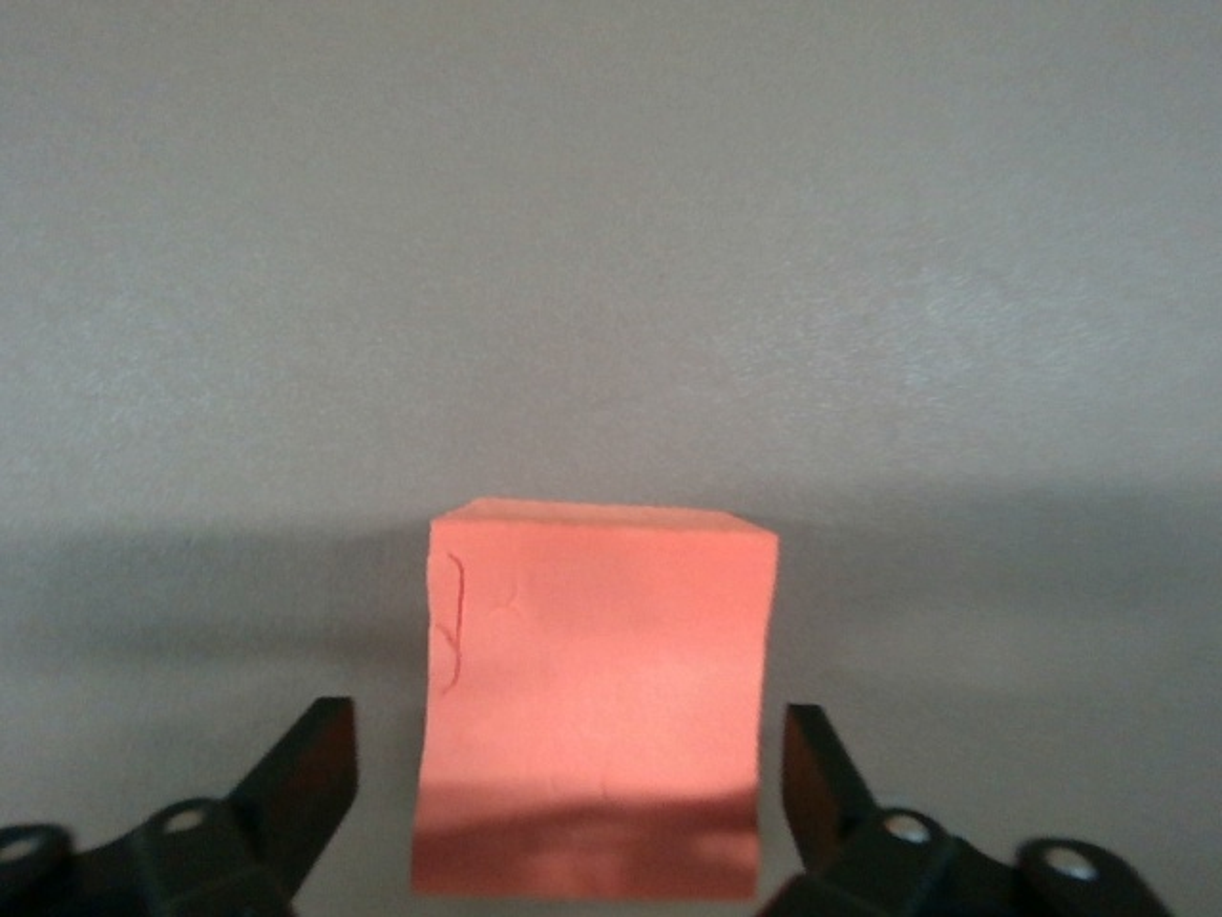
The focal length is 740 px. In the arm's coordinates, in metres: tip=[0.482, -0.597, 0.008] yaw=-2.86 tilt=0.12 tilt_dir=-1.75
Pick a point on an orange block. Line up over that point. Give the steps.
Orange block: at (596, 698)
Going straight down, the gripper lands at: (570, 746)
Error right in the picture ≈ 0.006 m
Error up in the picture ≈ 0.024 m
Picture right, in the arm's axes = (cos(yaw), sin(yaw)) = (cos(-2.86), sin(-2.86)) = (-0.961, -0.278)
Picture up, in the arm's axes = (-sin(yaw), cos(yaw)) = (0.278, -0.961)
Move = error right * picture right + error up * picture up = 0.006 * (-0.961, -0.278) + 0.024 * (0.278, -0.961) = (0.001, -0.025) m
New position = tip + move = (0.482, -0.597) + (0.001, -0.025) = (0.483, -0.622) m
Distance to move = sqrt(0.001^2 + (-0.025)^2) = 0.025 m
Lined up already (within 0.02 m)? 0.025 >= 0.02, so no
